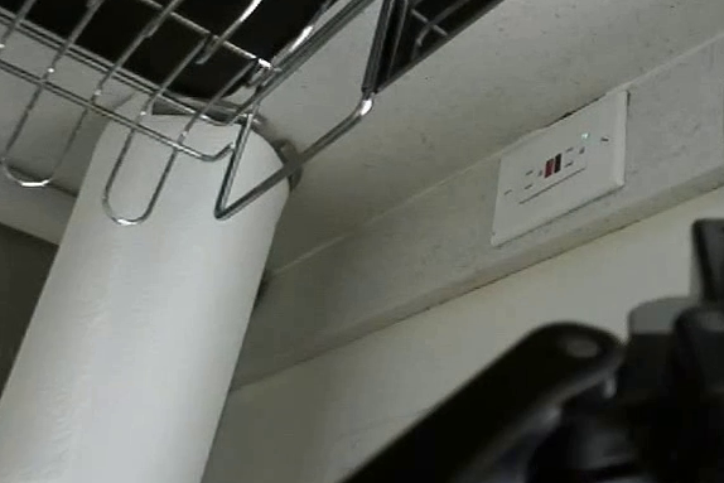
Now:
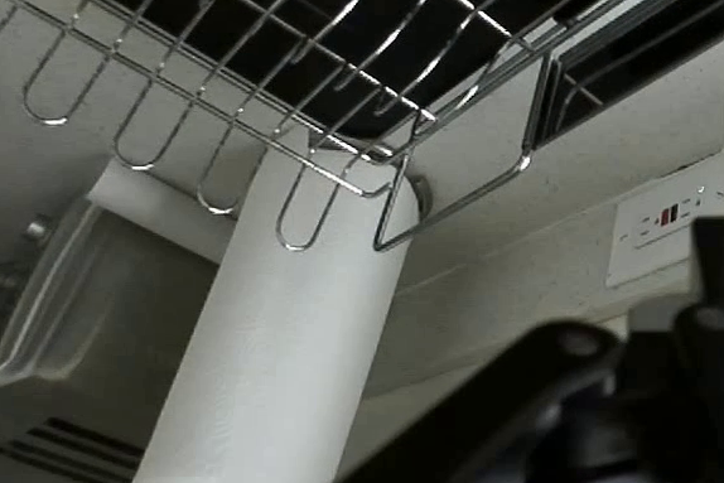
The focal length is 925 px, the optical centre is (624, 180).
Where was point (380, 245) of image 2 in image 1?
[221, 211]
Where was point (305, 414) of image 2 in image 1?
[161, 404]
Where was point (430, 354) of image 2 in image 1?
[313, 332]
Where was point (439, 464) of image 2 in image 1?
on the gripper
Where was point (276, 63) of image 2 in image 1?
[84, 13]
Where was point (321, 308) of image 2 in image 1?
[173, 288]
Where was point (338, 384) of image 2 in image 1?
[199, 369]
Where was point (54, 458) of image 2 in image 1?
out of view
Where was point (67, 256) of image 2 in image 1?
out of view
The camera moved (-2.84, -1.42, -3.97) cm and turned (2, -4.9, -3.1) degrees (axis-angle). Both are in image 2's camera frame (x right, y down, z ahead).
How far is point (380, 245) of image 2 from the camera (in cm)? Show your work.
Same point in image 1: (221, 211)
Lens distortion: small
Without the rotation = (221, 211) rotated by (-2, 4.9, 3.1) degrees = (310, 223)
Disparity in x = 310 - 380 = -70 px
Pixels from centre = 310 - 624 = -314 px
Depth = (focal length * move right - pixels from centre * move ahead) / disparity = (925 * (-2.84) - (-314) * (-3.97)) / (-70) = (-2627 - 1246.58) / (-70) = -3873.58 / (-70) = 55.3 cm
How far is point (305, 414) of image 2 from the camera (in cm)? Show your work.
Same point in image 1: (161, 404)
Lens distortion: small
Without the rotation = (161, 404) rotated by (-2, 4.9, 3.1) degrees = (241, 407)
Disparity in x = 241 - 305 = -64 px
Pixels from centre = 241 - 624 = -383 px
Depth = (focal length * move right - pixels from centre * move ahead) / disparity = (925 * (-2.84) - (-383) * (-3.97)) / (-64) = (-2627 - 1520.51) / (-64) = -4147.51 / (-64) = 64.8 cm
